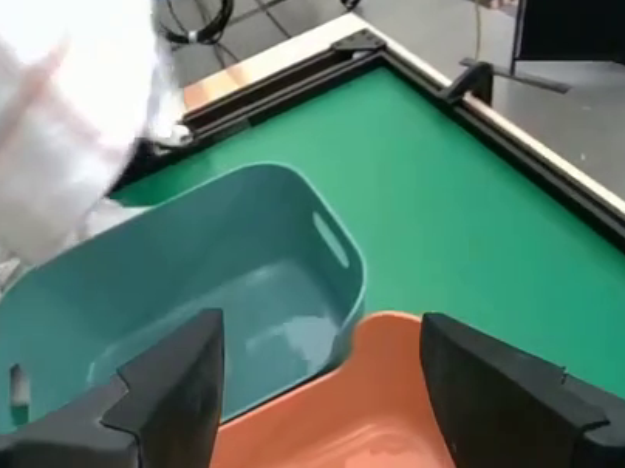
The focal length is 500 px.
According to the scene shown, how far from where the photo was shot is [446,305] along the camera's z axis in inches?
17.57

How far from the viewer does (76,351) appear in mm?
457

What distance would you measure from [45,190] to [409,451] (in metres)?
0.311

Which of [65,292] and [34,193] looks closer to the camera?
[34,193]

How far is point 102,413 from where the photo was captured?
0.195ft

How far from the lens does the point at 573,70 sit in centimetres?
206.9

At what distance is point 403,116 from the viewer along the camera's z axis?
635mm

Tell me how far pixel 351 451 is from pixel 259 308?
168 millimetres

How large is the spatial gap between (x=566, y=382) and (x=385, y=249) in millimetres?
429

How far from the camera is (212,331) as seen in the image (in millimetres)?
92

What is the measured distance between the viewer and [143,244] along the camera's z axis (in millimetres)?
453

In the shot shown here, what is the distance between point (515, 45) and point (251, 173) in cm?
192.4

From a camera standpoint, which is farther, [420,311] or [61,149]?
[420,311]

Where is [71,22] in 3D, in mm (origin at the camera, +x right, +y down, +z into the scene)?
(-143, -125, 289)

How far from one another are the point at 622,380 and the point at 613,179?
4.919 feet

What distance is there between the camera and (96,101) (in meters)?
0.296

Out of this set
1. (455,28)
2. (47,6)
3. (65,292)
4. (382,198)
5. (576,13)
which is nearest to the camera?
(47,6)

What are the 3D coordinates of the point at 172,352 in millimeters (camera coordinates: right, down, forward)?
(-23, 19, 80)

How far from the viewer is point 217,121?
71.2 centimetres

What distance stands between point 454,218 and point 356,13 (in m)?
2.529

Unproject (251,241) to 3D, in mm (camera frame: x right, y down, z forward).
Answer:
(-62, 8, 499)

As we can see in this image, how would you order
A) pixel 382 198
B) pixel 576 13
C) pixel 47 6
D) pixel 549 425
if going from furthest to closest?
pixel 576 13 > pixel 382 198 > pixel 47 6 > pixel 549 425

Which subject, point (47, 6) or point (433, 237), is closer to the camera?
point (47, 6)
